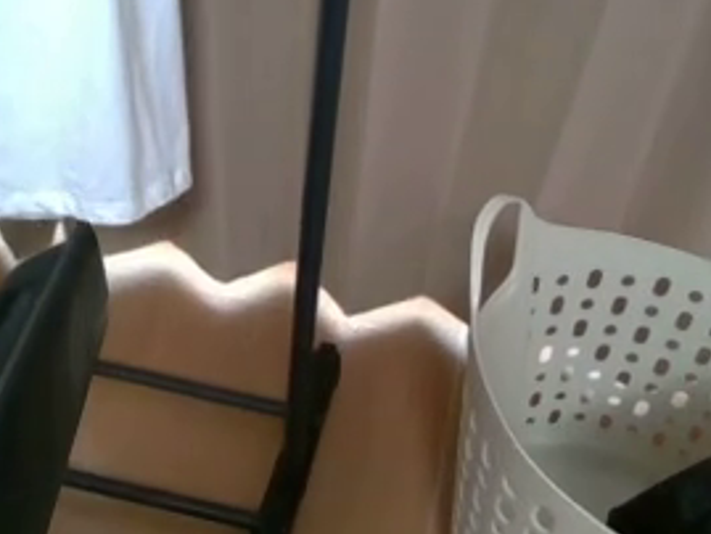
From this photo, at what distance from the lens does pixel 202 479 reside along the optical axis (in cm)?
96.7

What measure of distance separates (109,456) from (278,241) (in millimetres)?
355

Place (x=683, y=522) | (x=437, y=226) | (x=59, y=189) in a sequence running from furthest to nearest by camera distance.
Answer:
(x=437, y=226), (x=59, y=189), (x=683, y=522)

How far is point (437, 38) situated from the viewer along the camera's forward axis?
900mm

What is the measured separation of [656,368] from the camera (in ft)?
3.085

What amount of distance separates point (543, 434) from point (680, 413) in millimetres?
157

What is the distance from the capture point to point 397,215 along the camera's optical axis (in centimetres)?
106.4

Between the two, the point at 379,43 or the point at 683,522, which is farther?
the point at 379,43

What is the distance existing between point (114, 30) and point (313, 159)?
207 millimetres

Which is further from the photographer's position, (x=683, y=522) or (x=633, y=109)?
(x=633, y=109)

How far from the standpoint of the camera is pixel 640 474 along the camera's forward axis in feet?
3.312

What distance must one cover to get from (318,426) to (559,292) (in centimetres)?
34.0

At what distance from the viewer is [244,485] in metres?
0.967

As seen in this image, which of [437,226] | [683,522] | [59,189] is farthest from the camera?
[437,226]

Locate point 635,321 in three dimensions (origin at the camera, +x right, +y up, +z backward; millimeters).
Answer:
(302, -59, -908)

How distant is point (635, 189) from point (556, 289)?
0.615 feet

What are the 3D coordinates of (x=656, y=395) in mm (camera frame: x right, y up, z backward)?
(345, -147, -962)

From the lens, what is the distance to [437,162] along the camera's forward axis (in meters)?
1.018

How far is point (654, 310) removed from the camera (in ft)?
2.946

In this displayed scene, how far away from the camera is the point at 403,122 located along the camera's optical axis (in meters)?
0.969

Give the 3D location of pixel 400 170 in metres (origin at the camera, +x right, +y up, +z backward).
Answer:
(0.055, 0.113, -1.015)

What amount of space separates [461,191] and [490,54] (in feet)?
0.604

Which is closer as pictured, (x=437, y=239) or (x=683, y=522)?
(x=683, y=522)
